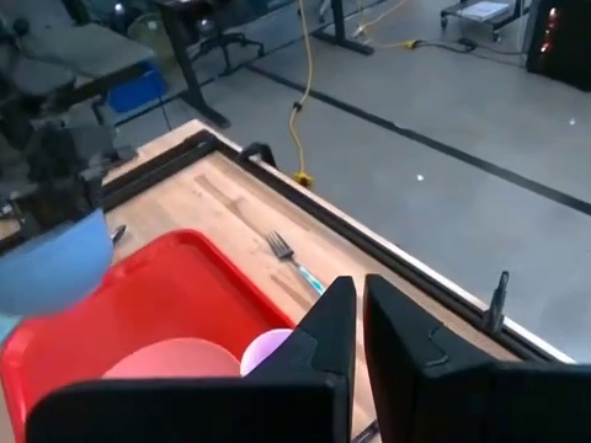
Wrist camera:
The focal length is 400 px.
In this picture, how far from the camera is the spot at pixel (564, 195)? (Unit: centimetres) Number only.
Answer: 180.1
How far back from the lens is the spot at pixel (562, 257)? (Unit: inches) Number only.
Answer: 61.3
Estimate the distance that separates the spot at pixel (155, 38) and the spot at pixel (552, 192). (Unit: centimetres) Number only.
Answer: 318.6
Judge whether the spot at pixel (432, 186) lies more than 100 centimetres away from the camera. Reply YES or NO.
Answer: YES
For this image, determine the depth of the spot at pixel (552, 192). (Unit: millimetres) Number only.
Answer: 1831
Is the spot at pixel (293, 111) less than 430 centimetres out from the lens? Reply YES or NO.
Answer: YES
